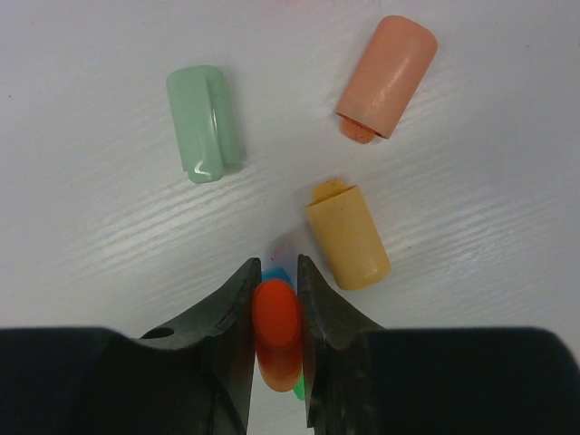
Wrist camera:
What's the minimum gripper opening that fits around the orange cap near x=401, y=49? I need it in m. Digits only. 0.023
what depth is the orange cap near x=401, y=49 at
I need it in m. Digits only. 0.129
